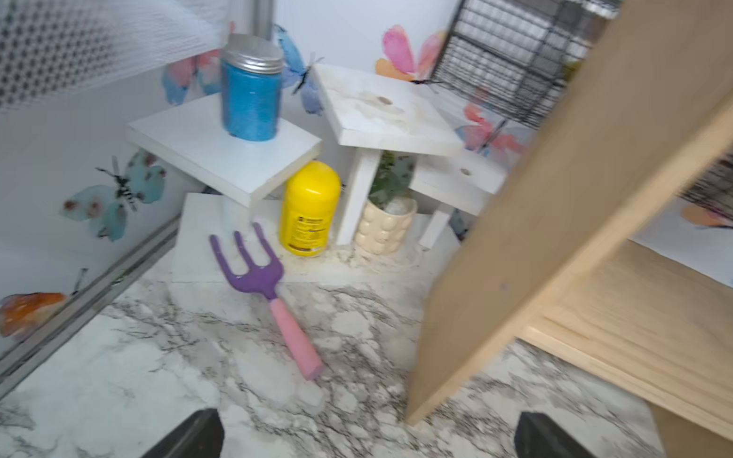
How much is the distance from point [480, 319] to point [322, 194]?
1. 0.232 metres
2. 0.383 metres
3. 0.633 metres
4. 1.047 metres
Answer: 1. 0.232 metres
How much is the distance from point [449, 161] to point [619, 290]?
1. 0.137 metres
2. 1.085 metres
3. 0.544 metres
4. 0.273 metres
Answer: 4. 0.273 metres
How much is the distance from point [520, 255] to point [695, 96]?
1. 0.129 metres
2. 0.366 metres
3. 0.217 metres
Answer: 1. 0.129 metres
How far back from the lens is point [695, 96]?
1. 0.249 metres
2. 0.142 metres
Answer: 2. 0.142 metres
